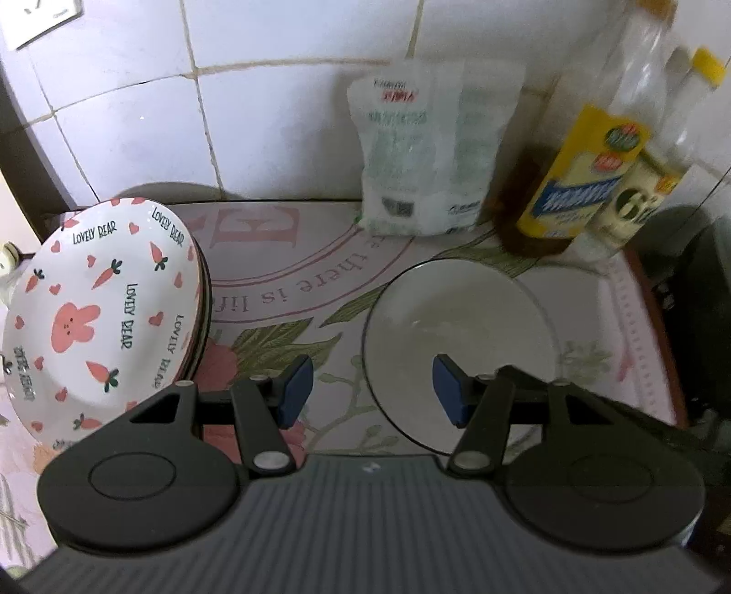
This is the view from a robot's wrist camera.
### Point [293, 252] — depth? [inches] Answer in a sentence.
From the viewpoint of this photo, point [293, 252] is 10.7 inches away.

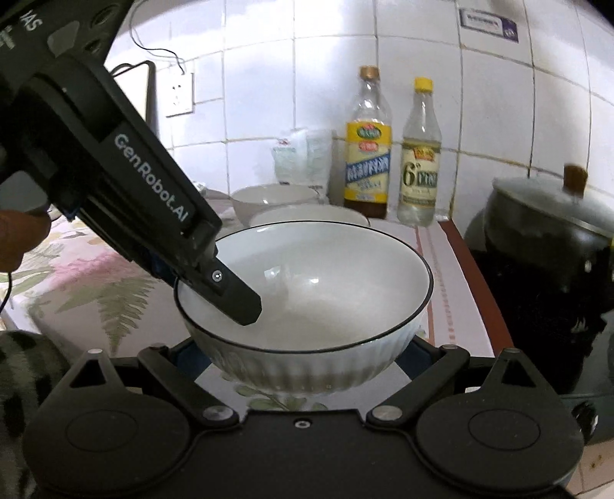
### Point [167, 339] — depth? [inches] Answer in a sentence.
From the viewpoint of this photo, point [167, 339] is 8.3 inches away.

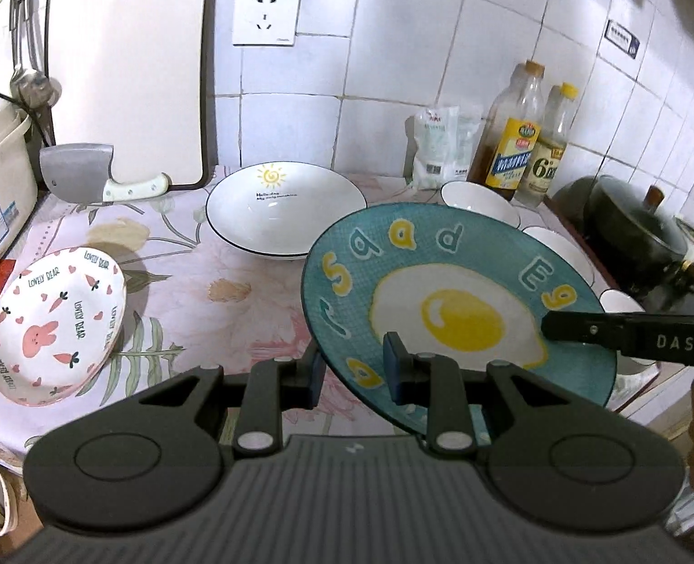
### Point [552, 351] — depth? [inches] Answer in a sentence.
From the viewpoint of this photo, point [552, 351] is 7.1 inches away.

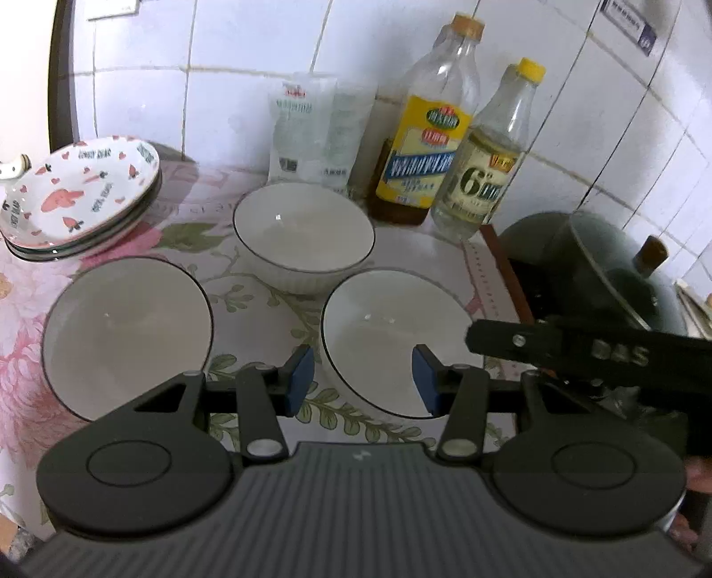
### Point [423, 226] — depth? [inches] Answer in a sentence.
From the viewpoint of this photo, point [423, 226] is 16.7 inches away.

